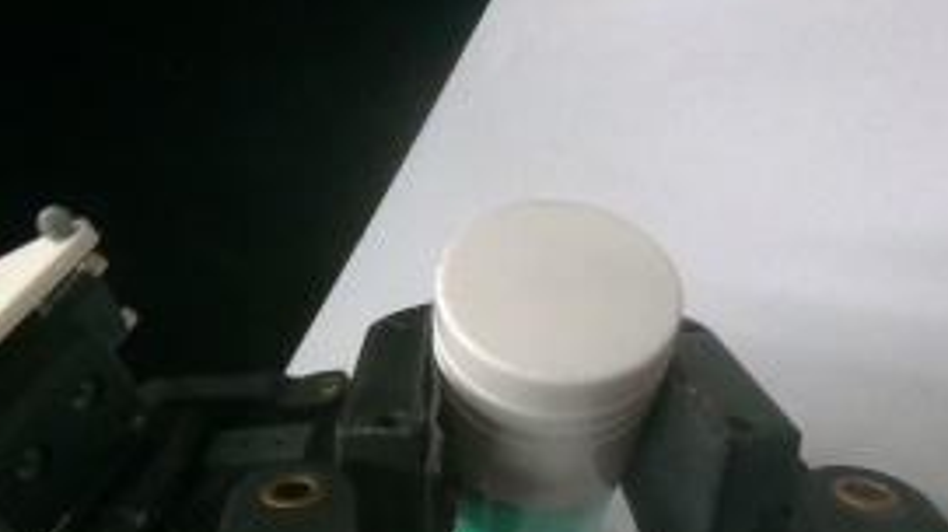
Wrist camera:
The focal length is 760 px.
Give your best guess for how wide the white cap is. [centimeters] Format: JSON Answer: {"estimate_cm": 2.8}
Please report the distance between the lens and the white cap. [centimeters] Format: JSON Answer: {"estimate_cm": 8.9}
